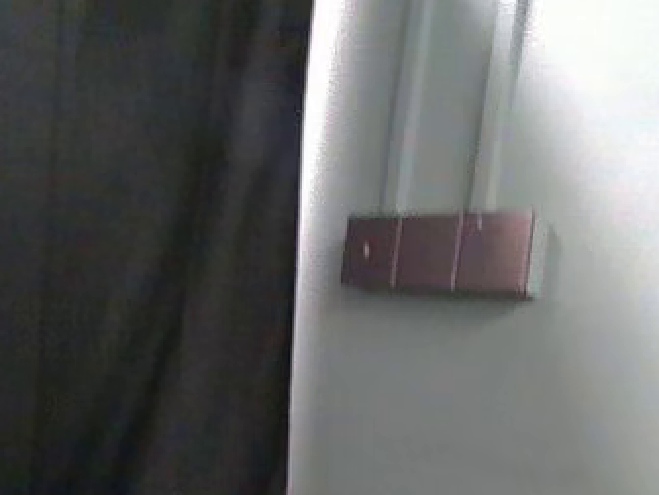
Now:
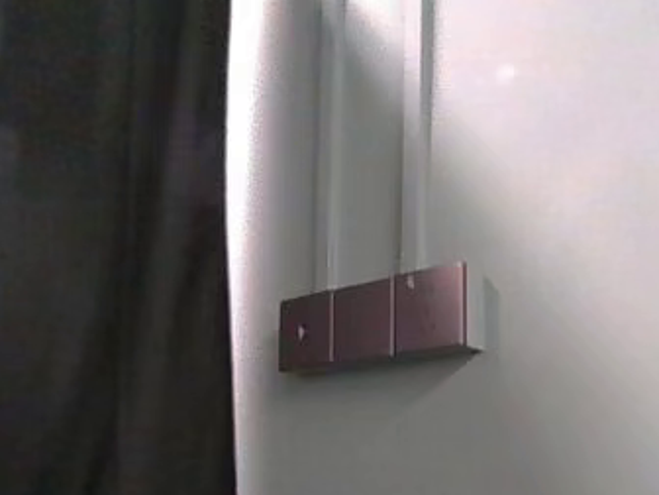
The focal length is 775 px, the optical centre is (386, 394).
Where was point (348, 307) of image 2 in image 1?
[414, 237]
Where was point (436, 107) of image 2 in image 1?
[525, 51]
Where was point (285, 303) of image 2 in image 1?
[353, 219]
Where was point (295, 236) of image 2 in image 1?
[369, 151]
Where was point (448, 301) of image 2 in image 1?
[513, 249]
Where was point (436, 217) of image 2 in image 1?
[512, 157]
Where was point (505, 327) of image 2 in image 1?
[563, 277]
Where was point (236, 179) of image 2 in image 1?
[317, 83]
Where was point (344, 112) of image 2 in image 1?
[433, 31]
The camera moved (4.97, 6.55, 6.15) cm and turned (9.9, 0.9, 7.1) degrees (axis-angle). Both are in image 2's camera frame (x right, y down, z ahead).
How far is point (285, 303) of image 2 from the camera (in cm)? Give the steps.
Match in image 1: (353, 219)
Lens distortion: small
Without the rotation = (353, 219) rotated by (-9.9, -0.9, -7.1) degrees = (329, 361)
Parallax in y = 361 - 303 = 58 px
Pixels from centre = 361 - 394 = -33 px
Depth = (focal length * move down - pixels from centre * move ahead) / parallax = (775 * 6.55 - (-33) * 6.15) / 58 = (5076.25 - (-202.95)) / 58 = 5279.2 / 58 = 91.0 cm
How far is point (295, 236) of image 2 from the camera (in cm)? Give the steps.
Match in image 1: (369, 151)
Lens distortion: small
Without the rotation = (369, 151) rotated by (-9.9, -0.9, -7.1) degrees = (337, 296)
Parallax in y = 296 - 236 = 60 px
Pixels from centre = 296 - 394 = -98 px
Depth = (focal length * move down - pixels from centre * move ahead) / parallax = (775 * 6.55 - (-98) * 6.15) / 60 = (5076.25 - (-602.7)) / 60 = 5678.95 / 60 = 94.6 cm
